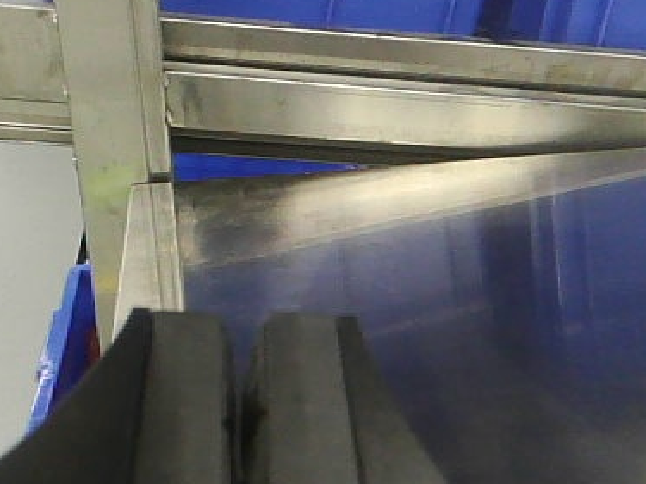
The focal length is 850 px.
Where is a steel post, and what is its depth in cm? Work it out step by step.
Location: (100, 18)
Edge pixels: (65, 79), (162, 66)
Apparent span = √((162 - 65)² + (79 - 66)²) = 98 px
True span ≈ 6.2 cm
Depth = focal length · true span / apparent span = 850 · 6.2 / 98 = 53.8 cm
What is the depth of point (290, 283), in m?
0.424
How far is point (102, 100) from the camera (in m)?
0.543
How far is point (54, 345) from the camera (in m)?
0.858
